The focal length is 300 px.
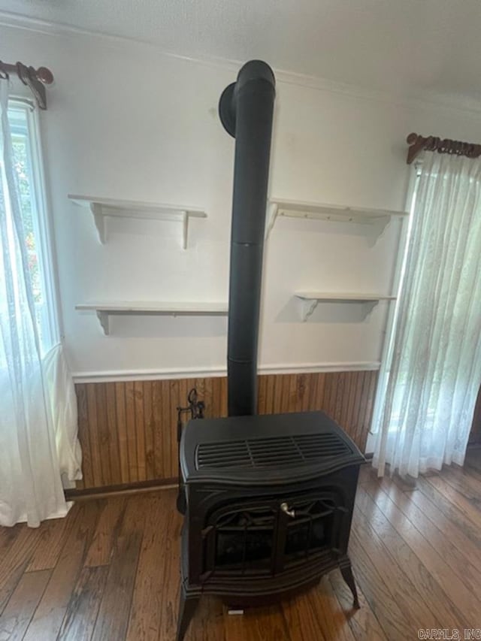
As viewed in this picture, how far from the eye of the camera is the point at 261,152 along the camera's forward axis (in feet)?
4.10

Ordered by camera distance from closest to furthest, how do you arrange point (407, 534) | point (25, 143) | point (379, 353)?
1. point (25, 143)
2. point (407, 534)
3. point (379, 353)

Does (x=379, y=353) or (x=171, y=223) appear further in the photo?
(x=379, y=353)

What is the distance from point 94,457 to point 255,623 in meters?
1.17

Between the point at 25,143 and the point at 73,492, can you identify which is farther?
the point at 73,492

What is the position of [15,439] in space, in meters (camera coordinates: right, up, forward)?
(-1.15, -0.61, 1.52)

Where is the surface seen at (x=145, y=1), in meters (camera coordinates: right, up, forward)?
(-0.38, 1.26, 1.18)

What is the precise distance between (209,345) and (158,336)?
30 cm

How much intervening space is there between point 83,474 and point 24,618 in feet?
2.11

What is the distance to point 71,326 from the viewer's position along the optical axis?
5.34 feet

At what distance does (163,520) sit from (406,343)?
1.85 meters

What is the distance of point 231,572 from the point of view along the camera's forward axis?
1.17 metres

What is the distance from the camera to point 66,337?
5.34ft

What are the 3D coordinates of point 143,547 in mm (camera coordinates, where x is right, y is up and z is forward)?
(-501, -1177, 1543)

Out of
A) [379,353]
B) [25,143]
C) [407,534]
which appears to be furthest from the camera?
[379,353]

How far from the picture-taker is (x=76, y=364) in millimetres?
1664

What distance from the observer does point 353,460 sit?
119cm

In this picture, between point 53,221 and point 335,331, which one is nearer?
point 53,221

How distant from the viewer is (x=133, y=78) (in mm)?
1456

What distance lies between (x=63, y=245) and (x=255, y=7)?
1345mm

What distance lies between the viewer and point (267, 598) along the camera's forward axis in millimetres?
1169

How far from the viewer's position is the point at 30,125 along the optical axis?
1384mm

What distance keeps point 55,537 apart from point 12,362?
0.97 meters
